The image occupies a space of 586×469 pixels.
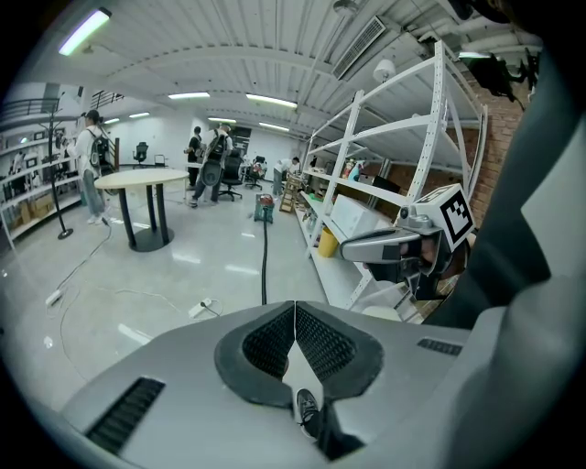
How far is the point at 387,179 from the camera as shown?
1.397 meters

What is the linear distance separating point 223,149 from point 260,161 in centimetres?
303.2

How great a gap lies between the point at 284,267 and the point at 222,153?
90.71 inches

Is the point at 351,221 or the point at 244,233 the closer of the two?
the point at 351,221

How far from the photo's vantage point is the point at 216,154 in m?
2.163

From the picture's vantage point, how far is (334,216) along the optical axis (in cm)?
130.2

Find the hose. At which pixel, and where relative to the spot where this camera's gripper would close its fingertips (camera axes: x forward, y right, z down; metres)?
(264, 268), offset (1.277, -0.315, 0.308)

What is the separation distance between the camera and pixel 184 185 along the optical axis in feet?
8.019

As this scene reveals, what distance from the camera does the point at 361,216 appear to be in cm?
92.2

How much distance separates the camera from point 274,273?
1.408 m

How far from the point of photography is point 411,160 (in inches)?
40.87

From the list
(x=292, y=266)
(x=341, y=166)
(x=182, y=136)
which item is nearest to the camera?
(x=341, y=166)

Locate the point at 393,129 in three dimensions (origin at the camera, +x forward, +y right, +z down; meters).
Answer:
(0.616, 0.598, -0.629)

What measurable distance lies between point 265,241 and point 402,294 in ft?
5.419

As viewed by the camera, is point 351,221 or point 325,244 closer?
point 351,221

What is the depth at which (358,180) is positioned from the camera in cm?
100.8

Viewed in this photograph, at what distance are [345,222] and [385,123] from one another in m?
1.351

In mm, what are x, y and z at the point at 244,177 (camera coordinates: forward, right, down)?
(5611, -2131, -2452)
